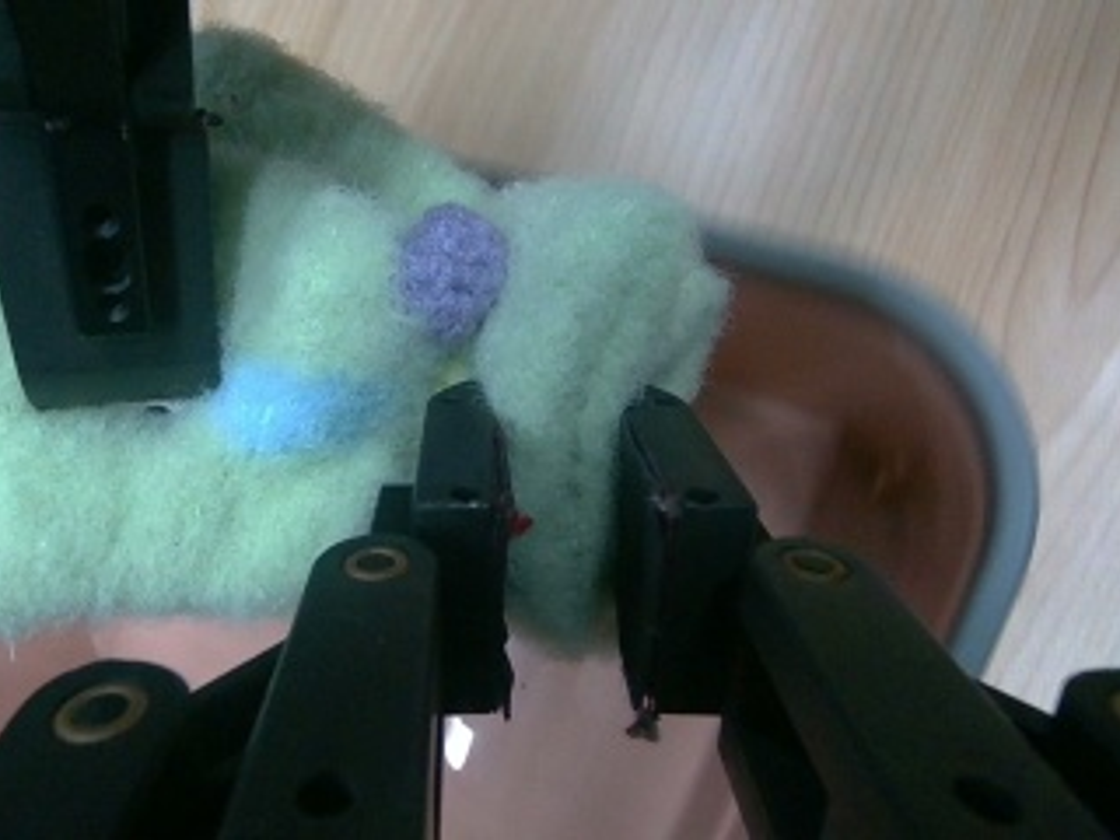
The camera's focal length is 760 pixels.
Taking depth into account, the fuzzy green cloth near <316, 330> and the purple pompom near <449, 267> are 0.7 in apart.
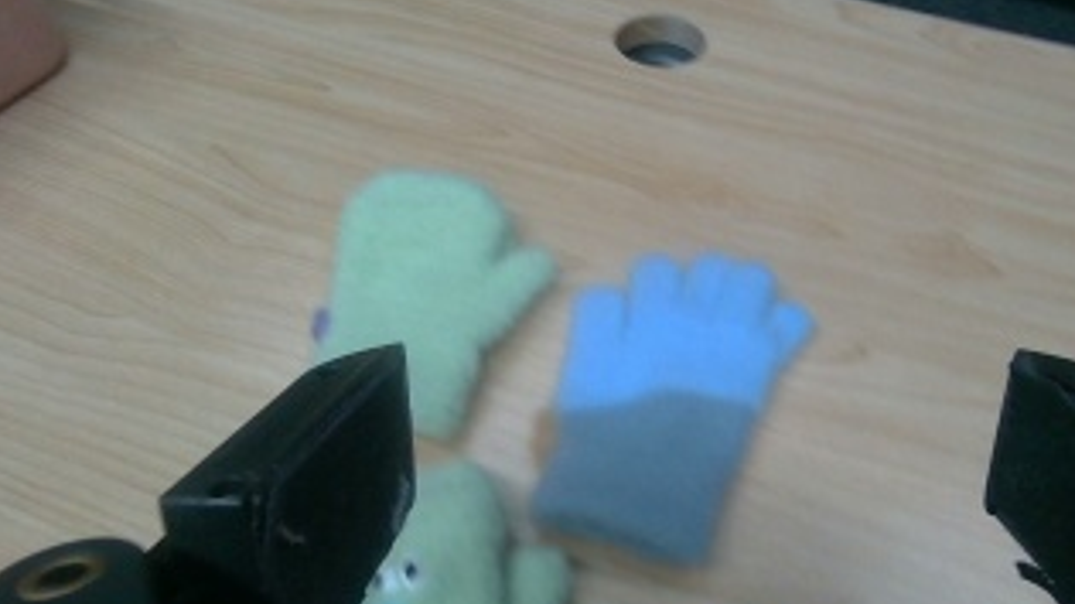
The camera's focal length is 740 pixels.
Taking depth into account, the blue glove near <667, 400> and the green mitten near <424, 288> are 3.8 in apart.
